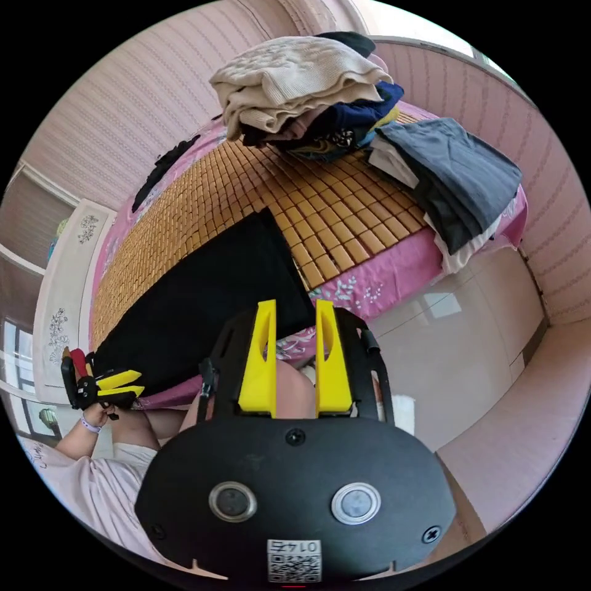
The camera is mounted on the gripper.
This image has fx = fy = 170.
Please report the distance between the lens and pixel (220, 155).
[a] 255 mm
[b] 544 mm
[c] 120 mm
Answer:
b
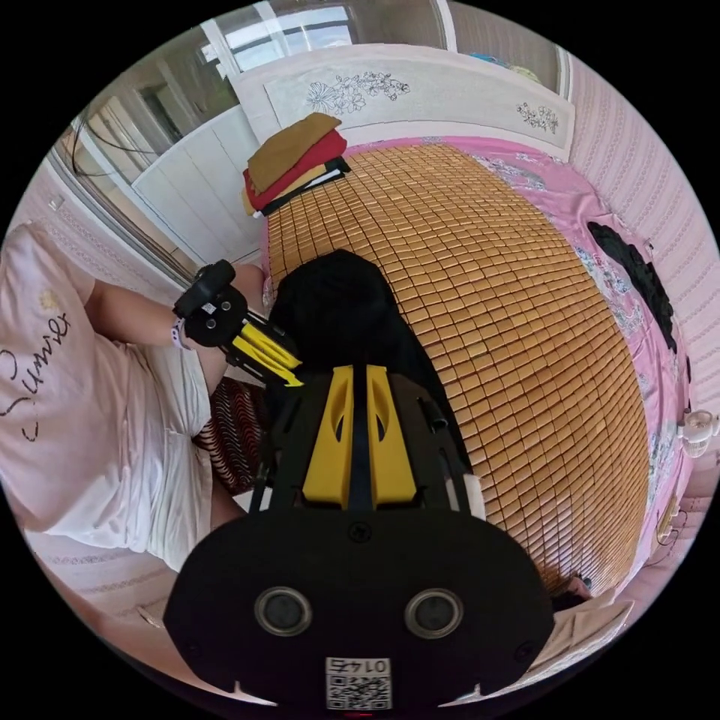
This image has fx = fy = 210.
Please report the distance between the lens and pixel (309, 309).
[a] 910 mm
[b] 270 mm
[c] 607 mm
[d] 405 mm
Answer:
d
